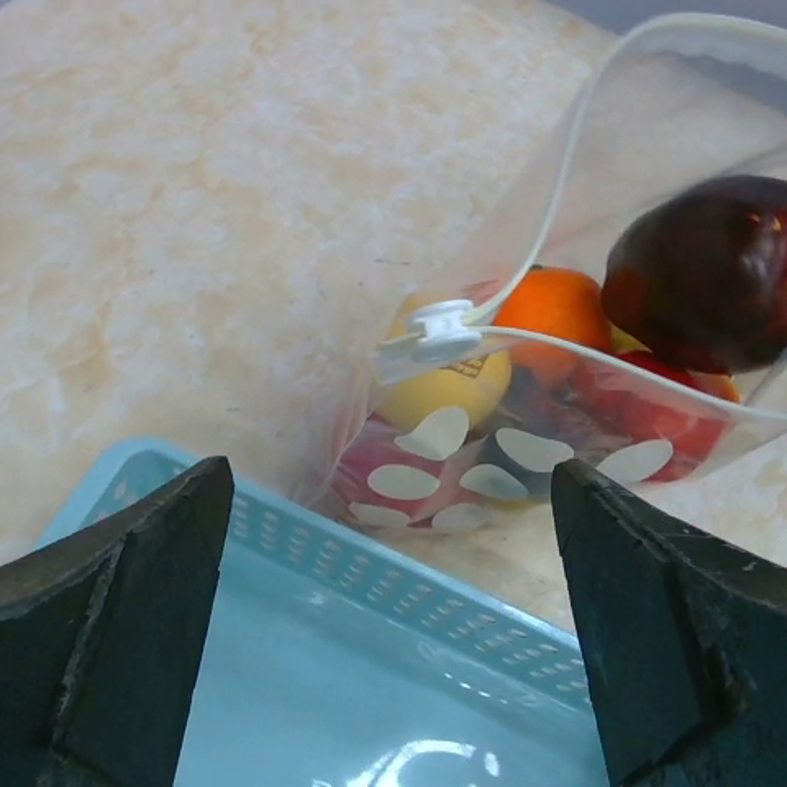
If the dark maroon apple were moved slightly leftward in the frame, would it get farther from the orange fruit located at <553, 302> in the image? Answer in JSON.
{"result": "no"}
To line the orange fruit located at <553, 302> up vertically with the dark maroon apple in the picture, must the orange fruit located at <553, 302> slide to the right? Answer in JSON.
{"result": "yes"}
